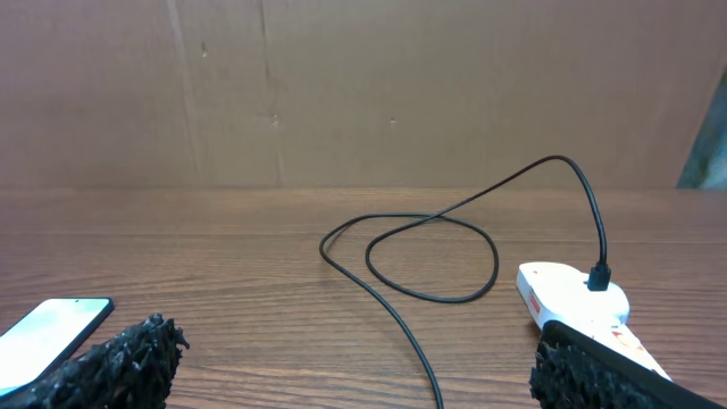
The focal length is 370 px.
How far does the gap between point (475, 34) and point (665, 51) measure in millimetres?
273

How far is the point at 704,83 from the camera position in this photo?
1.770ft

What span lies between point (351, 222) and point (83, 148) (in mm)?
508

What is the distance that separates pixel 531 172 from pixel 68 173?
82.0 cm

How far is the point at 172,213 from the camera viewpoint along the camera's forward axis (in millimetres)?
569

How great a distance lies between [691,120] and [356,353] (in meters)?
0.624

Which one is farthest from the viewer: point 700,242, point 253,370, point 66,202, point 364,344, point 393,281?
point 66,202

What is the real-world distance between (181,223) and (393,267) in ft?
1.060

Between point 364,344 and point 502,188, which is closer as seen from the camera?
point 364,344

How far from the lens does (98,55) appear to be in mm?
579

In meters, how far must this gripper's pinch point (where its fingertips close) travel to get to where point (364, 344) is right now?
0.249

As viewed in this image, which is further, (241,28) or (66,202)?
(66,202)

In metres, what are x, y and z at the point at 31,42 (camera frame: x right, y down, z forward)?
(-0.520, -0.254, 0.578)

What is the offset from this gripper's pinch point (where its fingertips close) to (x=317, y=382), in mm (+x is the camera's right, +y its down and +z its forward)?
(-34, 108, 198)

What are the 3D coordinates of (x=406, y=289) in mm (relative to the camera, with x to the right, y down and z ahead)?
(48, 91, 388)

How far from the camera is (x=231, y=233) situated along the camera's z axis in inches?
19.95

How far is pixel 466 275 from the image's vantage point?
411 mm

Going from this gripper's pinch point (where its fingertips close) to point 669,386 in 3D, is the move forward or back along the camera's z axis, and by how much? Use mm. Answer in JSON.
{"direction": "back", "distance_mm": 33}

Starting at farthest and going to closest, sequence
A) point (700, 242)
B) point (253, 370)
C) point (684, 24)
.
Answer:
1. point (684, 24)
2. point (700, 242)
3. point (253, 370)

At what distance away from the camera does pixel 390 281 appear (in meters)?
0.400

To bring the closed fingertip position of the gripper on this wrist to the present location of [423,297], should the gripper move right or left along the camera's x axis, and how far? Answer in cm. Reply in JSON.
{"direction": "right", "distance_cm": 6.5}

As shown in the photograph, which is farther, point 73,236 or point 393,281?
point 73,236

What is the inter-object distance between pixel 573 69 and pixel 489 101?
4.98 inches

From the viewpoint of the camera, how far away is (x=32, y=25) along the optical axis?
1.863 feet

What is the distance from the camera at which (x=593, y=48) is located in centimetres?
53.0

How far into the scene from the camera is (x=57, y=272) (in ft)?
1.429

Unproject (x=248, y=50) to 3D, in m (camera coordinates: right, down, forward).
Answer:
(-0.172, -0.234, 0.563)
